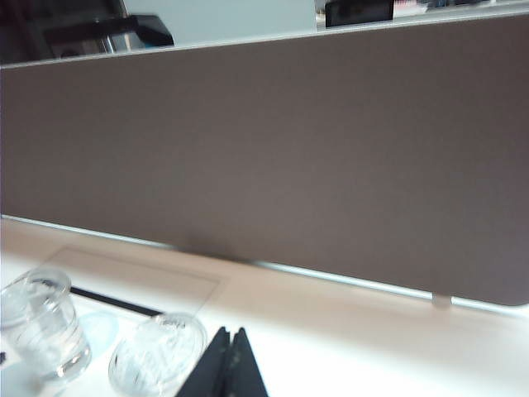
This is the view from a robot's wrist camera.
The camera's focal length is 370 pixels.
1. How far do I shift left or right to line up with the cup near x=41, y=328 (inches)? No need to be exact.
Just about 10 in to the left.
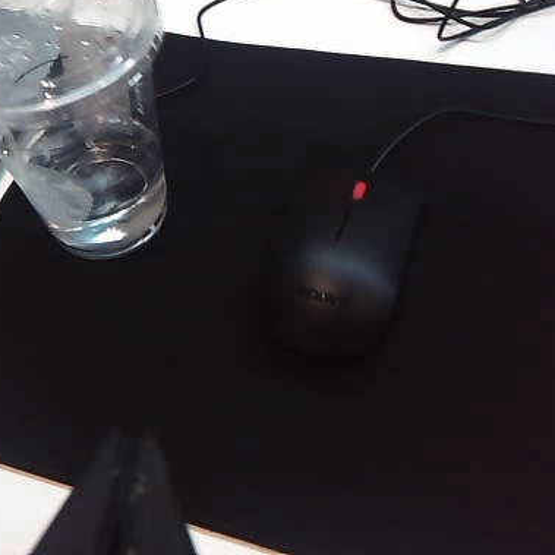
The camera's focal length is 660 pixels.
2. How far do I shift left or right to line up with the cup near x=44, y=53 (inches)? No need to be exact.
Just about 2 in to the left.
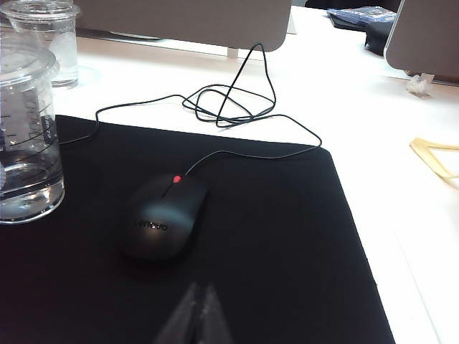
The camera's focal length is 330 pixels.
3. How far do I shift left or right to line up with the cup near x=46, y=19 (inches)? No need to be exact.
Just about 9 in to the left.
